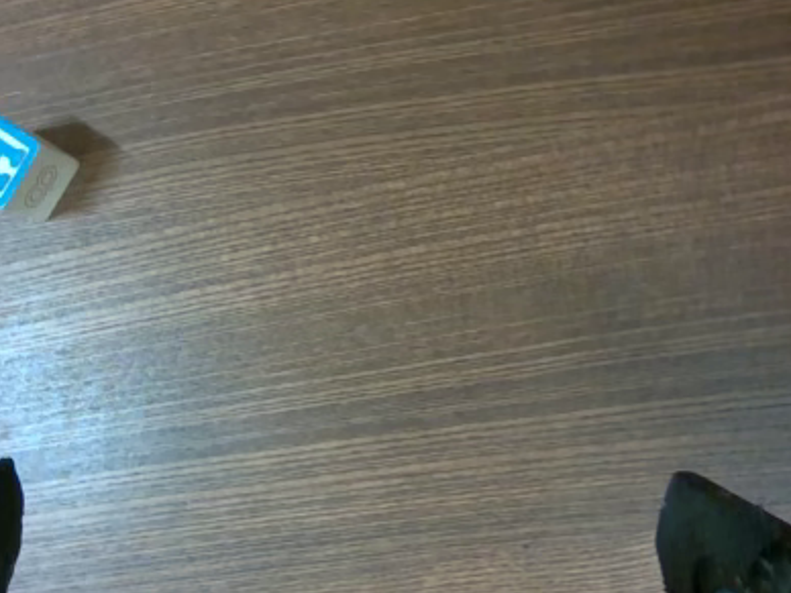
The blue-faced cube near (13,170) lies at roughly 25.0 centimeters from the camera.
